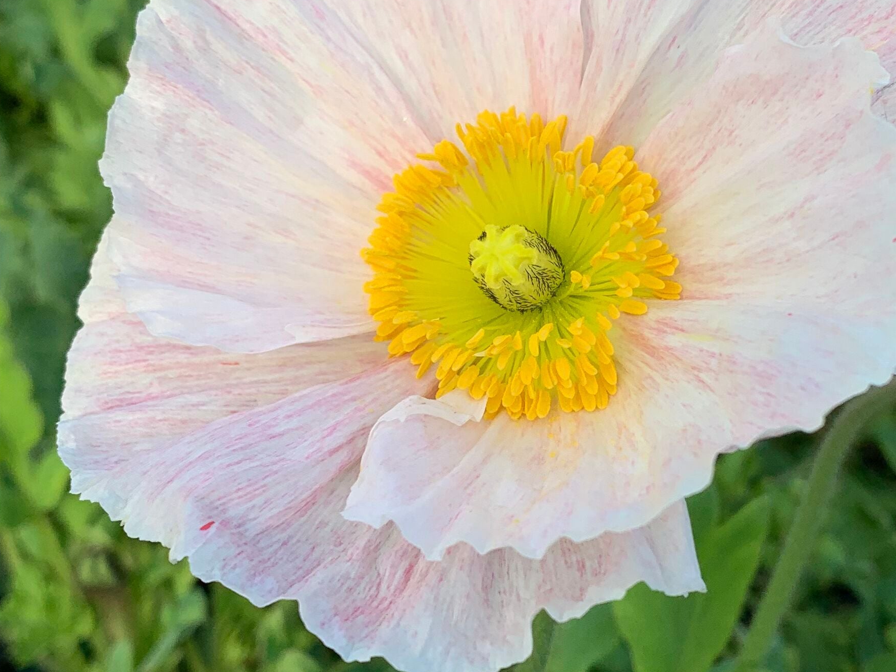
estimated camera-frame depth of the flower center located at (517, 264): 190 millimeters
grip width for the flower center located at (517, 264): 30 millimeters
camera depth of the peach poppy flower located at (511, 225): 198 millimeters
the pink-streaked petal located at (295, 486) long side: 60 millimeters
